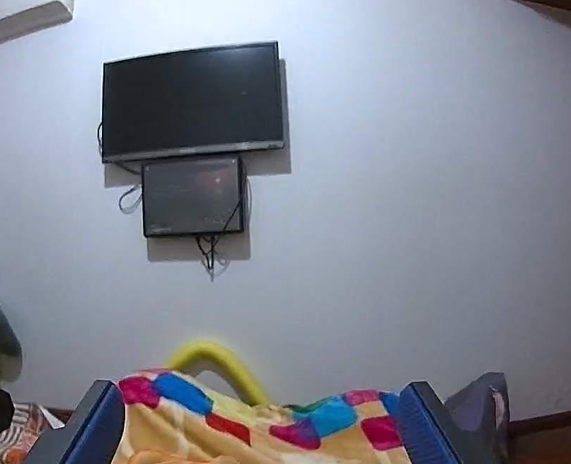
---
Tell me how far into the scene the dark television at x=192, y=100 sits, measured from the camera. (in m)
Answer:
In this image, the depth of the dark television at x=192, y=100 is roughly 1.60m.
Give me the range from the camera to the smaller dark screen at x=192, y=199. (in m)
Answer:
The smaller dark screen at x=192, y=199 sits 1.60m from the camera.
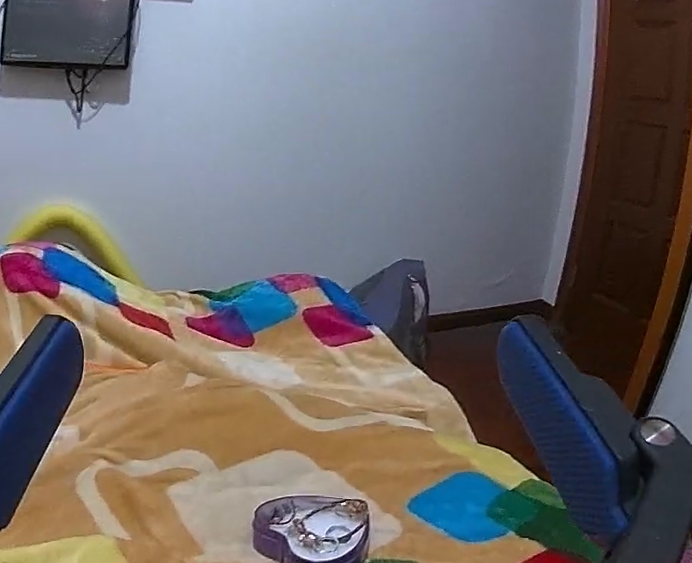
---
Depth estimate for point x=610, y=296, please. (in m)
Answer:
The range from the camera to point x=610, y=296 is 2.06m.
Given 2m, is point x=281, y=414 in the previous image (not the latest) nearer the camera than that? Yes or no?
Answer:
yes
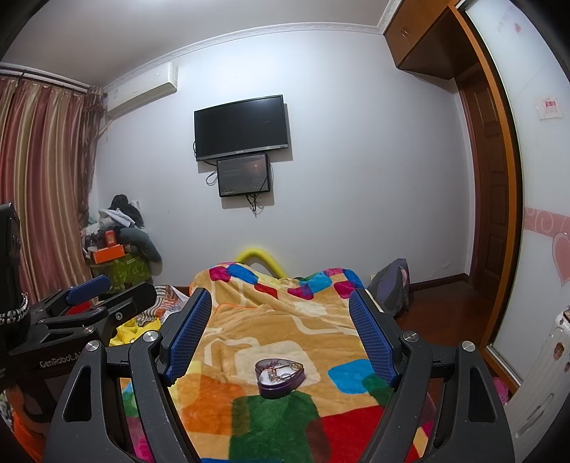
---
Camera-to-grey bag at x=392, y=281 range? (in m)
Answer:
The scene depth at the grey bag at x=392, y=281 is 1.42m.
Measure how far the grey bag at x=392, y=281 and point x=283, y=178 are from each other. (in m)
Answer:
Going straight from the grey bag at x=392, y=281 to point x=283, y=178 covers 1.10m.
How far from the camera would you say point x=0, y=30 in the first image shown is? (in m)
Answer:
Seen from the camera, point x=0, y=30 in the first image shown lies at a depth of 1.65m.
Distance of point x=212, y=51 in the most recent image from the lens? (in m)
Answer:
Point x=212, y=51 in the most recent image sits 1.42m from the camera.
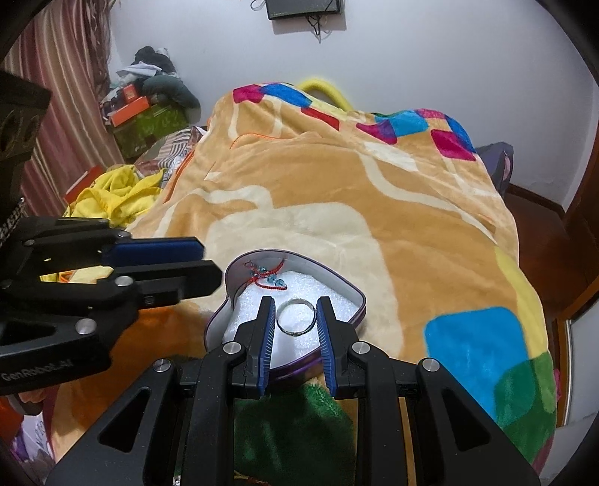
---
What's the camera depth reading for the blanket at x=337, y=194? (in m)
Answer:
As far as I can tell, the blanket at x=337, y=194 is 0.24m from the camera.
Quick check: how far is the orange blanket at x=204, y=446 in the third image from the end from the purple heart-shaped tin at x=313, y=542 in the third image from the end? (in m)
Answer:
Going straight from the orange blanket at x=204, y=446 in the third image from the end to the purple heart-shaped tin at x=313, y=542 in the third image from the end covers 0.17m.
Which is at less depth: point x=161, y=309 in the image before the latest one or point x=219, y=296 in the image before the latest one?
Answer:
Of point x=161, y=309 in the image before the latest one and point x=219, y=296 in the image before the latest one, the lower depth value goes to point x=219, y=296 in the image before the latest one.
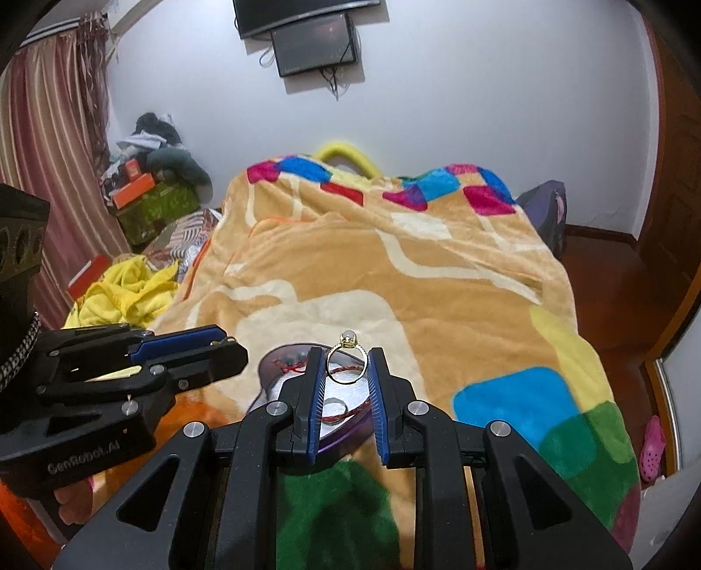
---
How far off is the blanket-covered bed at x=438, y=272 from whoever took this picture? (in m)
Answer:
From the lens, the blanket-covered bed at x=438, y=272 is about 0.29m away.
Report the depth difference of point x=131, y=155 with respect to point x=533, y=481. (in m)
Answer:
The front-to-back separation from point x=533, y=481 back to point x=131, y=155 is 1.07m.
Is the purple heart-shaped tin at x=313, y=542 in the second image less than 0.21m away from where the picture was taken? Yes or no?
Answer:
no
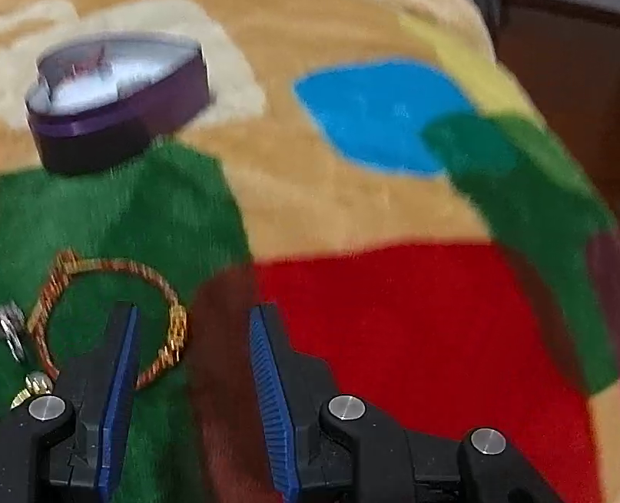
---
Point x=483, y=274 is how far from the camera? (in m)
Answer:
The camera sees point x=483, y=274 at a depth of 0.18m.
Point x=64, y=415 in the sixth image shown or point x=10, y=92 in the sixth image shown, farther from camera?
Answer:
Of point x=64, y=415 in the sixth image shown and point x=10, y=92 in the sixth image shown, the one farther from the camera is point x=10, y=92 in the sixth image shown.
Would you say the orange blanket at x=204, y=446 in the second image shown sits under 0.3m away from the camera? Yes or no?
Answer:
no
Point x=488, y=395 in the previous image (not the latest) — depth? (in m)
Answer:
Point x=488, y=395 in the previous image (not the latest) appears at a camera distance of 0.17m.
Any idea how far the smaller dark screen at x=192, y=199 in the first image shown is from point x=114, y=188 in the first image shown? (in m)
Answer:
A straight line from the smaller dark screen at x=192, y=199 in the first image shown to point x=114, y=188 in the first image shown would be 0.37m long.
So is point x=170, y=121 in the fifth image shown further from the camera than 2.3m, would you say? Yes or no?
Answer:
no
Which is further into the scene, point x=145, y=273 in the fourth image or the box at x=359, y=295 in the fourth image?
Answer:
Given point x=145, y=273 in the fourth image and the box at x=359, y=295 in the fourth image, the farther one from the lens is the box at x=359, y=295 in the fourth image.
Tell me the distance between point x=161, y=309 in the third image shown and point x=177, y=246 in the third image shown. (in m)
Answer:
Going straight from point x=161, y=309 in the third image shown to point x=177, y=246 in the third image shown covers 0.86m.
